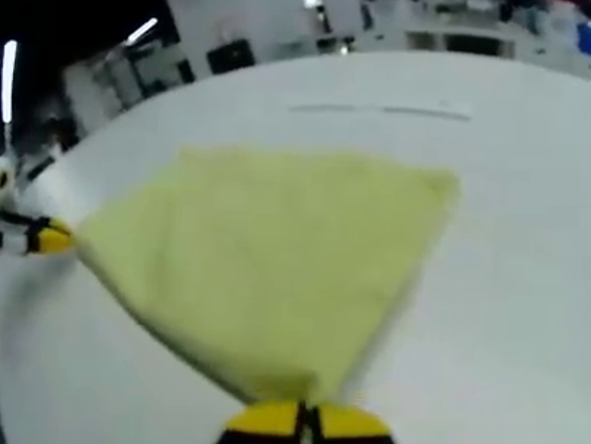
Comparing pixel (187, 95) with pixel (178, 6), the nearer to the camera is pixel (187, 95).
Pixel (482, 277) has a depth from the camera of 15.2 cm.
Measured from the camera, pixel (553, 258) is 14.5 cm away.
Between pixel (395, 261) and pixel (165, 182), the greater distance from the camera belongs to pixel (165, 182).
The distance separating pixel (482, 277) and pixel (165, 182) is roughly 35.1 cm.
